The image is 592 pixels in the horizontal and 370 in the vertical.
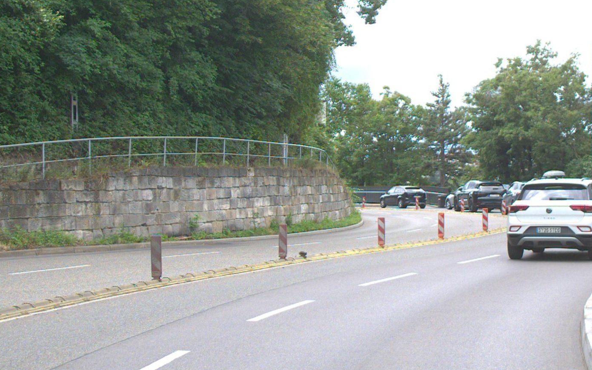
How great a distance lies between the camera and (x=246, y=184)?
4194 cm

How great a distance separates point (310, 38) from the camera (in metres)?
51.6

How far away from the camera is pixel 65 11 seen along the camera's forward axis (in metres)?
35.9

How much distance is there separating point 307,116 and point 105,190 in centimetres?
1860

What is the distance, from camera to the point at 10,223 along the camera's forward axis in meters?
30.8

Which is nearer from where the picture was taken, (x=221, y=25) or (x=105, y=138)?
(x=105, y=138)

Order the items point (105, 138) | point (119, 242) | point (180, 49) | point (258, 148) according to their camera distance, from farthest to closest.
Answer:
point (258, 148)
point (180, 49)
point (105, 138)
point (119, 242)

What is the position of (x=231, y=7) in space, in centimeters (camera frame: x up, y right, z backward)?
(525, -193, -4364)

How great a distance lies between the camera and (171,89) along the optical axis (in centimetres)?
4007

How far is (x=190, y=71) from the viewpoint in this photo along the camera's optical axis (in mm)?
41732

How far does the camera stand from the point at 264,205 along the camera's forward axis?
4318 centimetres

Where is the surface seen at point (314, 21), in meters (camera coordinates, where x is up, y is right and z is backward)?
(4.84, 0.55, -43.78)

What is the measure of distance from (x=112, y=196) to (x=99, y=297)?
16411 millimetres

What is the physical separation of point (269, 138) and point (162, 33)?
10517 mm

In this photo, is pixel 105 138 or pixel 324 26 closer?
pixel 105 138

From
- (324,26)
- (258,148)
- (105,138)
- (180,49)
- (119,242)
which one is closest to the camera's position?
(119,242)

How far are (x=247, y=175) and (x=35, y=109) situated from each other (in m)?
8.60

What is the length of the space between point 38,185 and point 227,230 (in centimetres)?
947

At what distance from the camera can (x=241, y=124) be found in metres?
45.9

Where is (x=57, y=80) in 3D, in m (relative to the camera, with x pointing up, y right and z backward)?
(2.53, -5.83, -35.69)

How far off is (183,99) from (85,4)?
639 cm

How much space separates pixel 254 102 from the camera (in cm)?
4644
